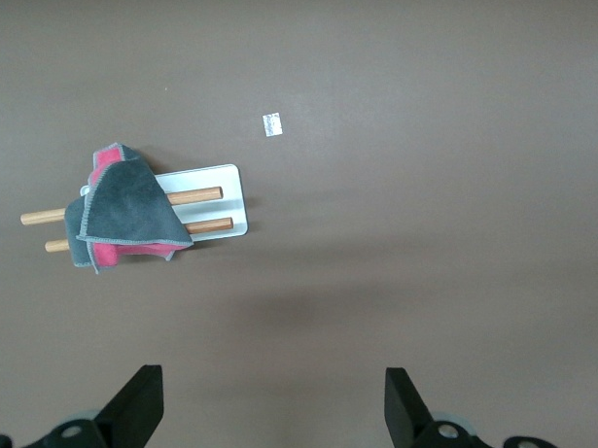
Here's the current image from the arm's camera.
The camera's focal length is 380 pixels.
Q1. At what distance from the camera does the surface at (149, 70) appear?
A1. 54.0 cm.

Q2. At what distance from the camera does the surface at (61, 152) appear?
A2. 55.8 cm.

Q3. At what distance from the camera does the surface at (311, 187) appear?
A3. 55.6 cm.

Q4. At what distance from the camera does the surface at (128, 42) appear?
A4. 53.6 cm.

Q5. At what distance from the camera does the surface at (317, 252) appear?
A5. 56.8 cm.

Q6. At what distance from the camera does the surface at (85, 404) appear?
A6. 61.0 cm.

